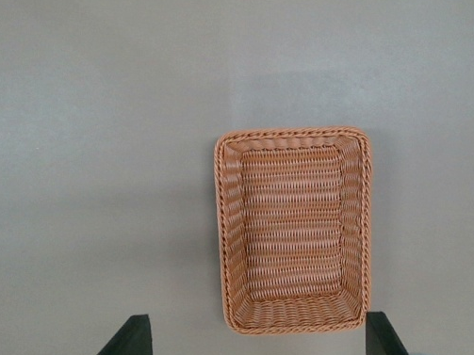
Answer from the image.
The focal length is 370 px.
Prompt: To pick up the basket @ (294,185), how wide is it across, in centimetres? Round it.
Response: 24 cm

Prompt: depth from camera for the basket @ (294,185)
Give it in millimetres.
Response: 633 mm

